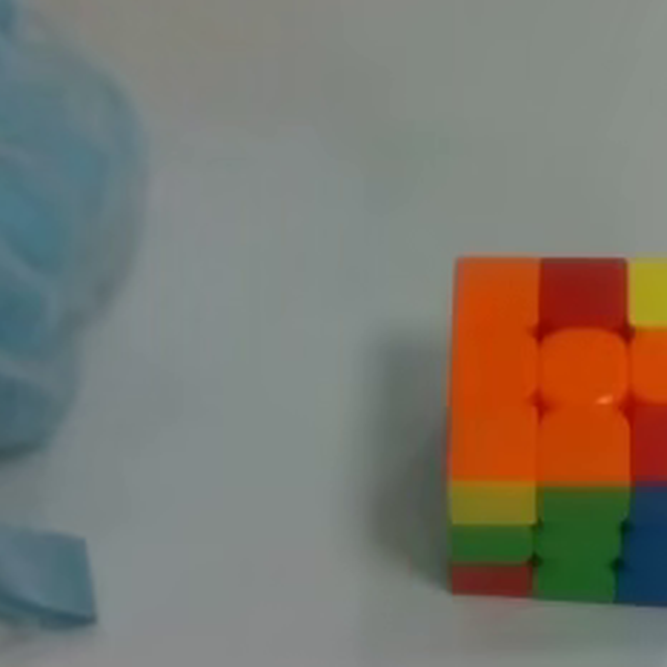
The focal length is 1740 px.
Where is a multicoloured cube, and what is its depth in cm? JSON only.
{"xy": [585, 445], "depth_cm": 31.5}
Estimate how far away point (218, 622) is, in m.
0.344
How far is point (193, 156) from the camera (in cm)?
40.6
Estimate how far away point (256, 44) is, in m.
0.427
